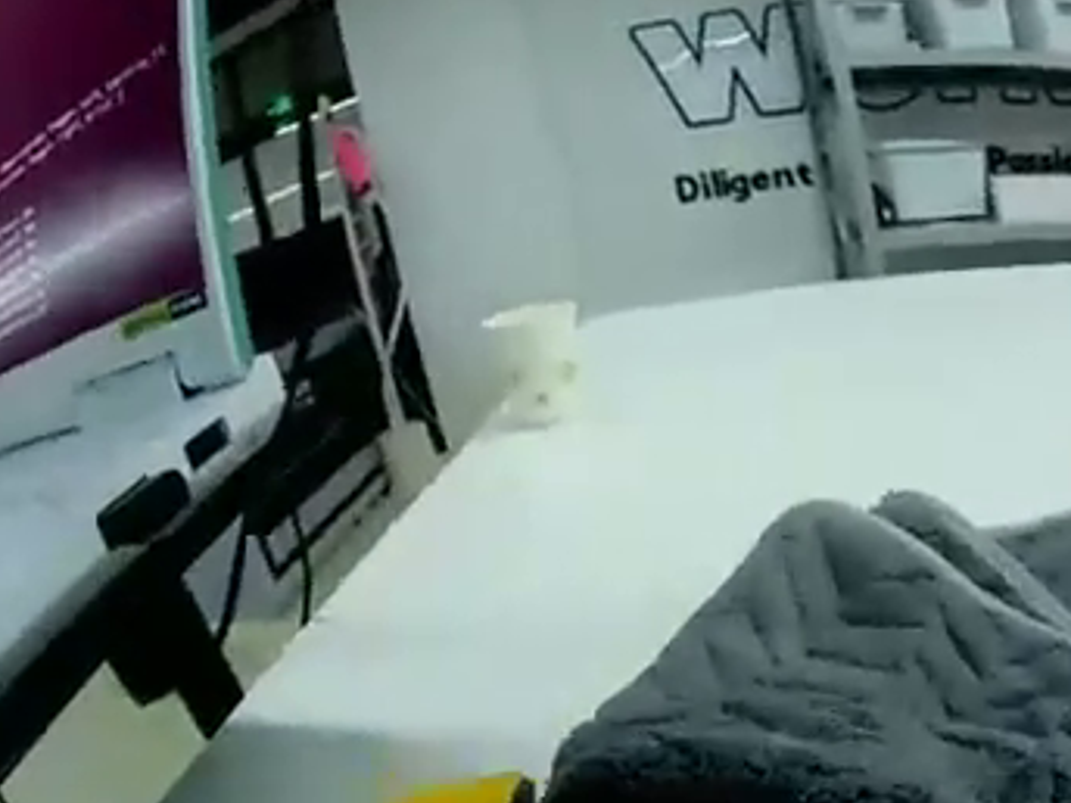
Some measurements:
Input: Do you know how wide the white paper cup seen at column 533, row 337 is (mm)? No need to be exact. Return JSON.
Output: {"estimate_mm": 60}
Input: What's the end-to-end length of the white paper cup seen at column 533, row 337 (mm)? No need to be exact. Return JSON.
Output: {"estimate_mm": 88}
